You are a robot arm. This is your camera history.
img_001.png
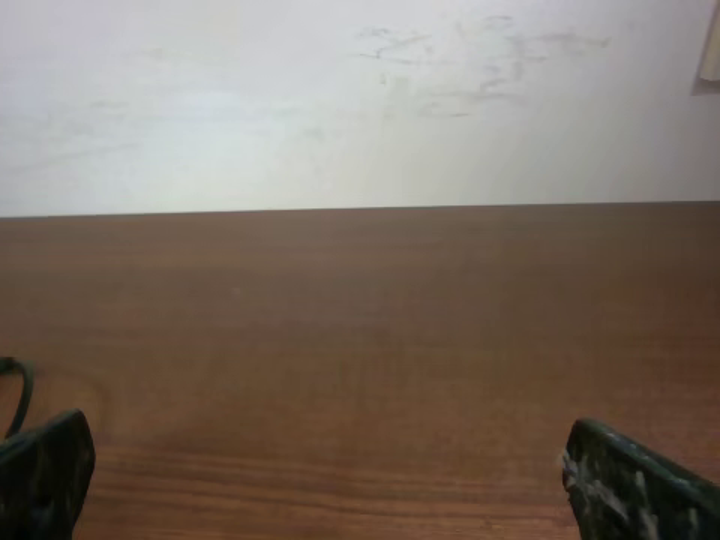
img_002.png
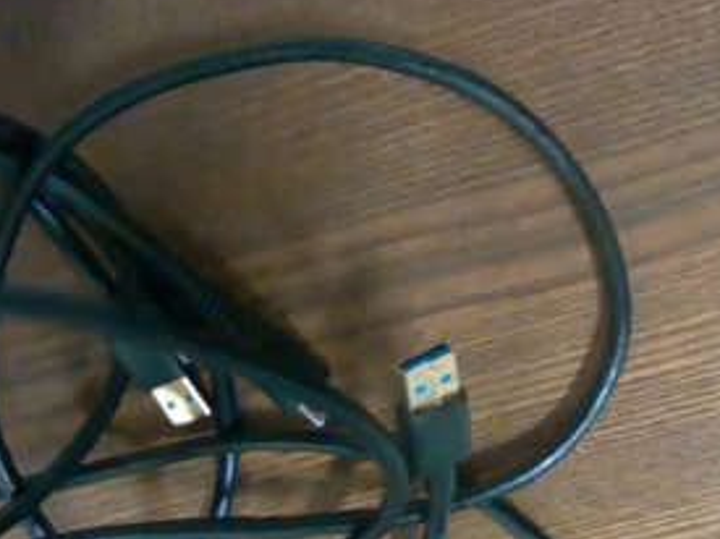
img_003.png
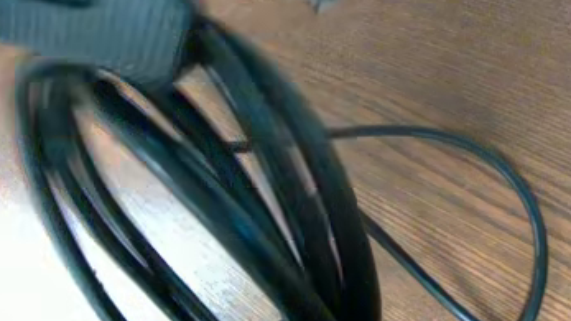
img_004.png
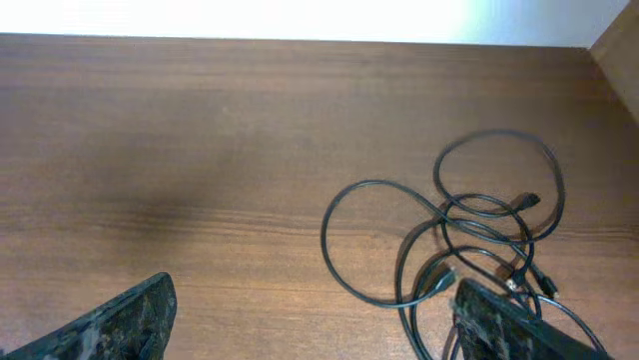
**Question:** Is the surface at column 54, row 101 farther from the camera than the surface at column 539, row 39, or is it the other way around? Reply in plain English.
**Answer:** I think the surface at column 539, row 39.

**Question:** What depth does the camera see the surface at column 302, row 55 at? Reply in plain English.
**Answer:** Approximately 0.630m.

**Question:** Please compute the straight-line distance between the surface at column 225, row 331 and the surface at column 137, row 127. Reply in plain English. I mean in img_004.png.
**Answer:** Roughly 0.358m.

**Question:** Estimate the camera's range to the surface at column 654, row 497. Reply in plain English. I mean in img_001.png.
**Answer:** Roughly 0.074m.

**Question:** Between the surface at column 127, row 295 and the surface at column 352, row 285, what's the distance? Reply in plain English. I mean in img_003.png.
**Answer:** I get 0.297m.

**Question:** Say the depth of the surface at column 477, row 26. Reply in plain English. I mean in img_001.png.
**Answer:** Close to 0.522m.

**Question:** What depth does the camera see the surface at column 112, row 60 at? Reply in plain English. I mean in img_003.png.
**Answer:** Depth: 0.083m.

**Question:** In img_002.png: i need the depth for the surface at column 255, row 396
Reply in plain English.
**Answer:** About 0.238m.

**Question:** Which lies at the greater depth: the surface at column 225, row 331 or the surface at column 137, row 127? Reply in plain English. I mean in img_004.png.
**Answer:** It's the surface at column 137, row 127.

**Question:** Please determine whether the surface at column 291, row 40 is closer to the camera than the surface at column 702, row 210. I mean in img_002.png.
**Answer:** No

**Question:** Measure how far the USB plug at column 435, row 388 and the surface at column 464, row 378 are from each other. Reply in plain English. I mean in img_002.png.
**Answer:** approx 0.008m

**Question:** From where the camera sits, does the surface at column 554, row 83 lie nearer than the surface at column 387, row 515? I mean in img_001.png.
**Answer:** No

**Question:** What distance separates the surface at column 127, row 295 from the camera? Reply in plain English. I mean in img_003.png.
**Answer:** The camera is 0.365m from the surface at column 127, row 295.

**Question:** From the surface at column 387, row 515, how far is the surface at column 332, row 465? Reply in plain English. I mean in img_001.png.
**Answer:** I'd say 0.045m.

